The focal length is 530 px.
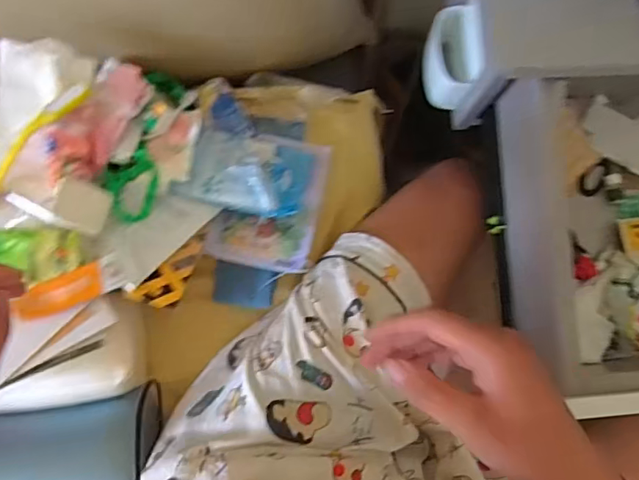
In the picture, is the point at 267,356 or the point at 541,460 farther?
the point at 267,356

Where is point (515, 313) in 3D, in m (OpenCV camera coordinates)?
(0.217, 0.082, 0.569)

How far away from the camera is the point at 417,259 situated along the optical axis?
1.848 feet

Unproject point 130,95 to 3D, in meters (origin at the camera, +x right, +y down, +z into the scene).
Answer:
(-0.183, -0.138, 0.555)

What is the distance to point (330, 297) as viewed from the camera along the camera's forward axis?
1.769ft

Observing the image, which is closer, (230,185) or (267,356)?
(267,356)

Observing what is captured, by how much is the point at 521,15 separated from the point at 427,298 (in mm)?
295

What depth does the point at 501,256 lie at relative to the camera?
590 millimetres

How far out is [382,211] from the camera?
2.016ft

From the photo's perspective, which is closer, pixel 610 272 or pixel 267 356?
pixel 267 356

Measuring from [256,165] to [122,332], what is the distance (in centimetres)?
21.9

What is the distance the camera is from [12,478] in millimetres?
476

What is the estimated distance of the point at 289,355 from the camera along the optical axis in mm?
516

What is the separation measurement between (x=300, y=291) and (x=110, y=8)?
13.17 inches

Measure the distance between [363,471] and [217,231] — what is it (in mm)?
299

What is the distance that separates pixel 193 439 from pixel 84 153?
29.6cm

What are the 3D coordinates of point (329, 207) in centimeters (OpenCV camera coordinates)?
(1.3, -3.5, 62.0)

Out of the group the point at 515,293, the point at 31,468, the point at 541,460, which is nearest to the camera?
the point at 541,460

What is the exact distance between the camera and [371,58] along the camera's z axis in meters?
0.812

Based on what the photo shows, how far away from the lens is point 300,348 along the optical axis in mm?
517

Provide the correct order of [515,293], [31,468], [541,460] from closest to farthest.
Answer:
[541,460] → [31,468] → [515,293]

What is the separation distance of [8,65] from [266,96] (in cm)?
24.5

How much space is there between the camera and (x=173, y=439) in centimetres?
50.9
